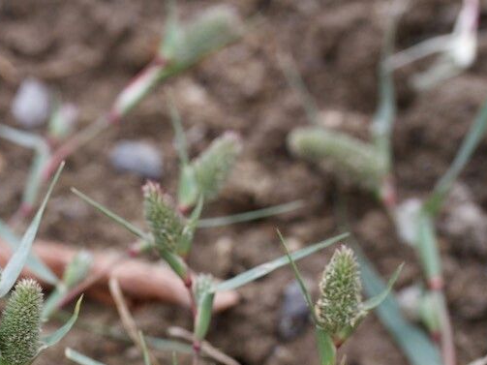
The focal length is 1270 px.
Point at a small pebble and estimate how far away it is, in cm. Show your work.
Position in the image: (292, 313)
Edges: (290, 340), (295, 280)
Size in pixels = sqrt((295 - 290)**2 + (340 - 280)**2) = 60 px
True size ~ 1.1 cm
Distance = focal length * true size / size in pixels = 1270 * 1.1 / 60 = 23.3 cm
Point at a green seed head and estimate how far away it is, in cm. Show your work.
Position in the image: (340, 156)
Edges: (289, 133), (384, 175)
Size in pixels = sqrt((384 - 289)**2 + (175 - 133)**2) = 104 px
True size ~ 2.1 cm
Distance = focal length * true size / size in pixels = 1270 * 2.1 / 104 = 25.6 cm
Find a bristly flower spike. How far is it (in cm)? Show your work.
Position in the image: (340, 296)
Edges: (337, 345), (344, 245)
Size in pixels = sqrt((344 - 337)**2 + (345 - 245)**2) = 100 px
True size ~ 1.4 cm
Distance = focal length * true size / size in pixels = 1270 * 1.4 / 100 = 17.8 cm
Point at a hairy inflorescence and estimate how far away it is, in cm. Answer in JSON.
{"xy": [21, 325], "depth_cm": 17.7}
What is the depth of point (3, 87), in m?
0.285
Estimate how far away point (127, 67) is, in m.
0.294
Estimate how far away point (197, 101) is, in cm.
28.6
